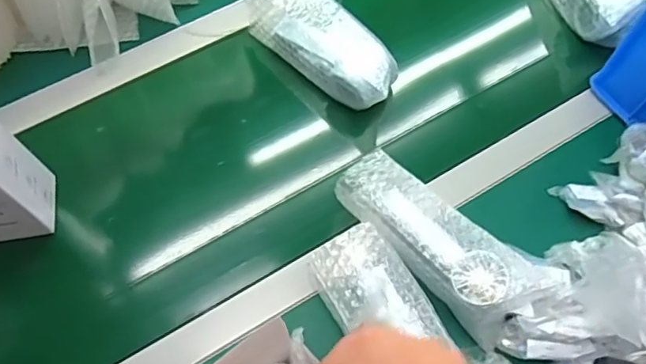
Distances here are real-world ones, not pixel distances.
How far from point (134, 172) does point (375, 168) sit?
0.510 meters

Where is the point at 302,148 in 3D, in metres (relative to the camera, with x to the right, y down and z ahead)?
(-0.043, -0.067, 1.132)

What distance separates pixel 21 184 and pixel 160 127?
0.386 metres

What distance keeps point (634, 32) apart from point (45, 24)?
2.164 ft

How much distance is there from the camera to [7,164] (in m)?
0.509

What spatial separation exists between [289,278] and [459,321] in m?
0.178

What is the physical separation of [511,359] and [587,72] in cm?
41.5

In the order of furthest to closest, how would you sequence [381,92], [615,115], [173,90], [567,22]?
[173,90], [567,22], [615,115], [381,92]

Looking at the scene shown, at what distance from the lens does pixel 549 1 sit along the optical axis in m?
0.762

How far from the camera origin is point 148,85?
836mm

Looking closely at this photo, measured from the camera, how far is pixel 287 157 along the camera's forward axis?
3.762 feet

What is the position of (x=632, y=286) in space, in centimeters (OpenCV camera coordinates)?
(25.6, 8.6, 46.0)

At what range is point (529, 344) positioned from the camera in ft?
1.717

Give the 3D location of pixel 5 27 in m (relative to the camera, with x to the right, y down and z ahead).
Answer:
(-0.377, -0.183, 0.657)

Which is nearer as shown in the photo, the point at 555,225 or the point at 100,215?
the point at 555,225

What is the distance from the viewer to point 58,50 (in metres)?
0.688

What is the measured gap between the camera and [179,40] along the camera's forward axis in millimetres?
711

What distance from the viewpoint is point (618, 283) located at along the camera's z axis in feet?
1.577

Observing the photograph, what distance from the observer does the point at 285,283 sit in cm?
57.9

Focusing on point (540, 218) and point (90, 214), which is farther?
point (90, 214)

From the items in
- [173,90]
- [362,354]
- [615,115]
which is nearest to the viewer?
[362,354]

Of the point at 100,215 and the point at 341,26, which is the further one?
the point at 100,215

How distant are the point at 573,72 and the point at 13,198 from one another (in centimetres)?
69.3
